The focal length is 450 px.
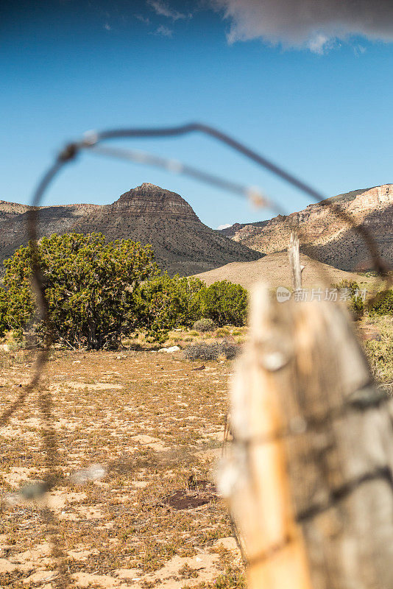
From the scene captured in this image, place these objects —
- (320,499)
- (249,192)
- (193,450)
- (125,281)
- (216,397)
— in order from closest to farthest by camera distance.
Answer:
(320,499) < (249,192) < (193,450) < (216,397) < (125,281)

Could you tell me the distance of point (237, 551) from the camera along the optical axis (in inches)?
235

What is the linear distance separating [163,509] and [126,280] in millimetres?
19504

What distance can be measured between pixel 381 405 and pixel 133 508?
737cm

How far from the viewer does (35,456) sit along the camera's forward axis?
31.3ft

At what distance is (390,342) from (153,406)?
279 inches

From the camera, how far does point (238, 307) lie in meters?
40.5

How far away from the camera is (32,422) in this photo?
12.2 meters

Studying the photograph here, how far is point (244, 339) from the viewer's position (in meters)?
29.2

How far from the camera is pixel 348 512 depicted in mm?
719

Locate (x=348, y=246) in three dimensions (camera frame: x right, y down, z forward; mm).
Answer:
(23732, -7527, 70250)

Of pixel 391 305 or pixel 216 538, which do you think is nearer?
pixel 216 538

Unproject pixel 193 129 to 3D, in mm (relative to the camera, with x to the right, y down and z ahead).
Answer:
(-6, -302, 822)

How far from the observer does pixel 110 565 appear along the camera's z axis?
565 cm

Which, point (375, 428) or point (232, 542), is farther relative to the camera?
point (232, 542)

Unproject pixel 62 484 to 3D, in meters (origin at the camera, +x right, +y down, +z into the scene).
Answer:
(-2.43, 3.42, 8.12)

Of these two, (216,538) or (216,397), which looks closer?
(216,538)

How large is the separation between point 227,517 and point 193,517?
516 mm

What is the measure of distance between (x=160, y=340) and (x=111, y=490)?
18.5 m

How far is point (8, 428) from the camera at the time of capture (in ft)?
37.8

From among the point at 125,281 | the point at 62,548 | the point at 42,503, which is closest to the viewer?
the point at 62,548

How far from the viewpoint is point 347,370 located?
765mm

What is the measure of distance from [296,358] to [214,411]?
13.0 meters
